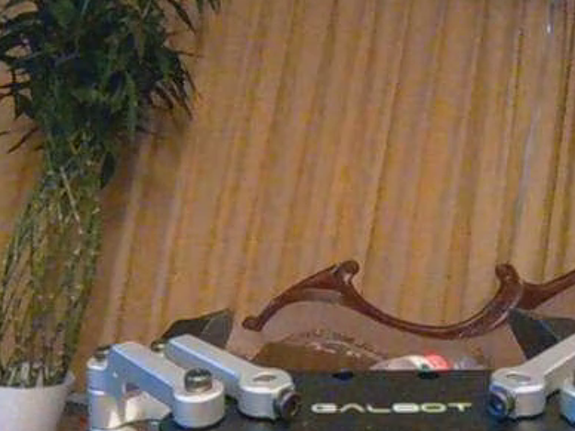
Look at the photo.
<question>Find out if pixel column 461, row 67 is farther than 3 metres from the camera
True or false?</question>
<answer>false</answer>
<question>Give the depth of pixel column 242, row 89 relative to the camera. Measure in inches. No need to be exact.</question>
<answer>106</answer>
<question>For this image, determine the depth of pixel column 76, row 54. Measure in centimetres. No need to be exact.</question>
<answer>191</answer>
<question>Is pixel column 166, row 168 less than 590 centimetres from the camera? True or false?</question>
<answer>true</answer>
